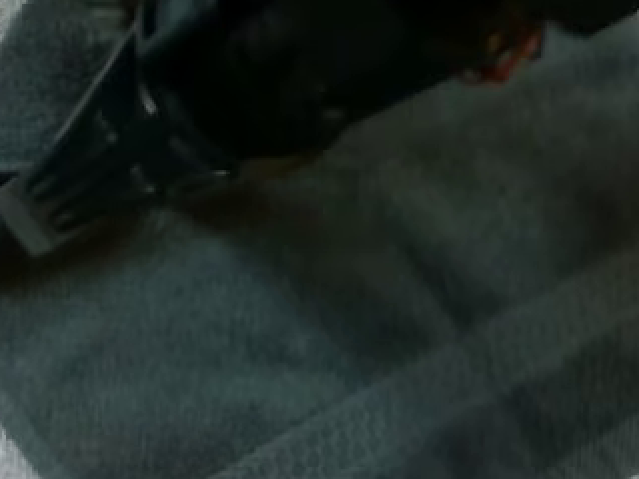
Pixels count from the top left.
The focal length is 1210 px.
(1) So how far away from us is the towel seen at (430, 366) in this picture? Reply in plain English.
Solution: I'd estimate 38.0 cm.
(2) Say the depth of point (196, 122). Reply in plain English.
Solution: It's roughly 30.9 cm from the lens.
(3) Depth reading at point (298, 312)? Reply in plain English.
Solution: About 38.0 cm from the camera.
